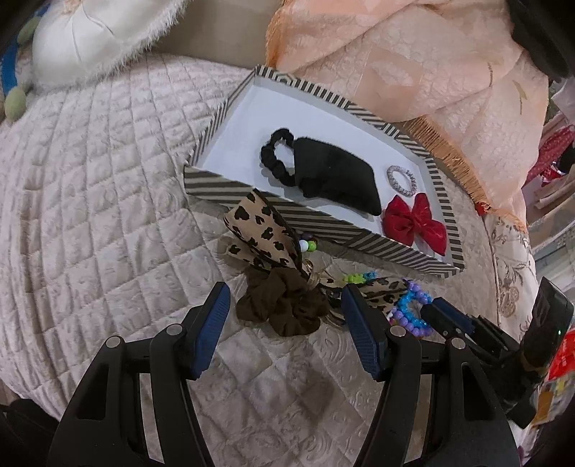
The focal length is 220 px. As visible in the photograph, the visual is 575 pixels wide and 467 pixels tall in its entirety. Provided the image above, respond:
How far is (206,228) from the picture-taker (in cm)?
17.0

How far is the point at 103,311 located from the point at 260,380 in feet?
0.406

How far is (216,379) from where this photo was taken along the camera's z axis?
12.3cm

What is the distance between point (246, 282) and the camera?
0.163 meters

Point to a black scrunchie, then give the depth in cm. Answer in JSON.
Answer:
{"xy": [275, 158], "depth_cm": 20.2}

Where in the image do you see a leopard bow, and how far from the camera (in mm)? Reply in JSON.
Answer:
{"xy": [261, 230], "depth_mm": 134}

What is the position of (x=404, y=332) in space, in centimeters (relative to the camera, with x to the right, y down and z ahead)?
(4.6, 3.7, 7.0)

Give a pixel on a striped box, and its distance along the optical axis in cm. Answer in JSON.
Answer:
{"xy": [323, 224], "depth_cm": 17.1}

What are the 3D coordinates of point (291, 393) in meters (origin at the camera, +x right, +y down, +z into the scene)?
(0.006, 0.118, 0.135)

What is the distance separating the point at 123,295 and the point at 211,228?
0.289 feet

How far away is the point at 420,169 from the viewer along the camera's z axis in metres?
0.339

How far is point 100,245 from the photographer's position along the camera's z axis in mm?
130

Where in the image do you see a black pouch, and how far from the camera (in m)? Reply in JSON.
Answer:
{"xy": [334, 176], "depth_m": 0.188}

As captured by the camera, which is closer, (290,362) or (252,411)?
(252,411)

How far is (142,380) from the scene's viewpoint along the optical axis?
0.102 metres

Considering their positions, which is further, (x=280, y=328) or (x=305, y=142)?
(x=305, y=142)

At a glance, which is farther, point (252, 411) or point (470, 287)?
point (470, 287)

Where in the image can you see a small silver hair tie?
(401,179)

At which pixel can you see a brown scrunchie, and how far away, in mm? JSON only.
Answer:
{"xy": [284, 305], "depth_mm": 138}

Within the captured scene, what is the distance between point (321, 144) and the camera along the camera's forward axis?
0.186 meters

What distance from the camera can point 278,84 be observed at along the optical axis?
0.270m

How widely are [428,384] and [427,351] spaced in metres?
0.200

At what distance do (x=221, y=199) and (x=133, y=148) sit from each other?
123 mm
